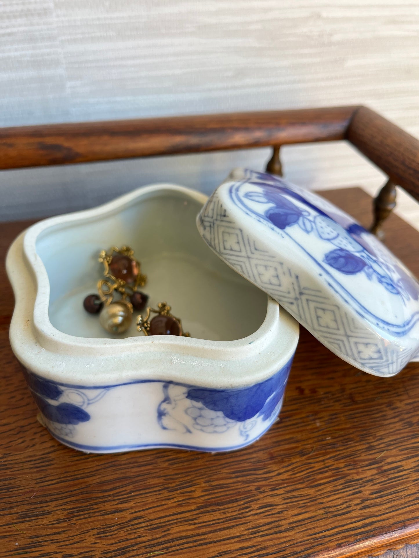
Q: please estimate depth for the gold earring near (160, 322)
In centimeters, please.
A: about 20.8 centimeters
